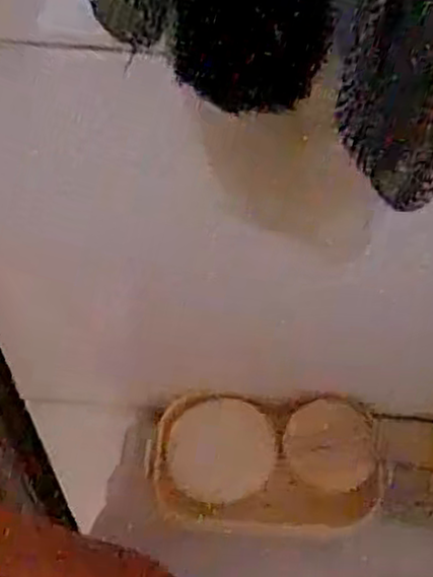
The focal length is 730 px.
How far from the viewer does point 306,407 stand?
1.376 feet

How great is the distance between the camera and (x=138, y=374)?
1.530 ft

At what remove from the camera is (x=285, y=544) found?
0.40 m

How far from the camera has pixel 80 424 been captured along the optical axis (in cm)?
47.4

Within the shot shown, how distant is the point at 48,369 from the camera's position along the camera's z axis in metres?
0.47

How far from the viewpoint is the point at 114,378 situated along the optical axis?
468 mm

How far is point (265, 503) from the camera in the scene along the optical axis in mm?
407

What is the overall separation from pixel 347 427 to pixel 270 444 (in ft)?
0.15

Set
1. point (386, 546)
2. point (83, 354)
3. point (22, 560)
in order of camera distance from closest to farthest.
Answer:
point (22, 560) → point (386, 546) → point (83, 354)

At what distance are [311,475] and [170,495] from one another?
81 mm

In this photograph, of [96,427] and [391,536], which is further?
[96,427]

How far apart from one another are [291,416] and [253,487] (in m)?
0.05

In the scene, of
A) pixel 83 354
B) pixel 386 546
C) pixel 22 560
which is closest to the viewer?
pixel 22 560

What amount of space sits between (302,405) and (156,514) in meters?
0.10

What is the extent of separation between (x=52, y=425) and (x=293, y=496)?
16.6cm

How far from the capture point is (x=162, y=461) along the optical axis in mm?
416

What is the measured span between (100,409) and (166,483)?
0.272 ft

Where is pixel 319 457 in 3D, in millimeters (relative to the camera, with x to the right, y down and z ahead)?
(59, 97, 411)

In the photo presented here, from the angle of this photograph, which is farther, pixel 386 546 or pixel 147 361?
pixel 147 361

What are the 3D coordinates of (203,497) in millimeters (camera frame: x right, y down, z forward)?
(-8, 119, 409)

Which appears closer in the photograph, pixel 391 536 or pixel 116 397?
pixel 391 536

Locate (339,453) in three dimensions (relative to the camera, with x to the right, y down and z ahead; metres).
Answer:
(0.070, 0.095, 0.410)

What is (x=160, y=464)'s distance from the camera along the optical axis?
416 millimetres
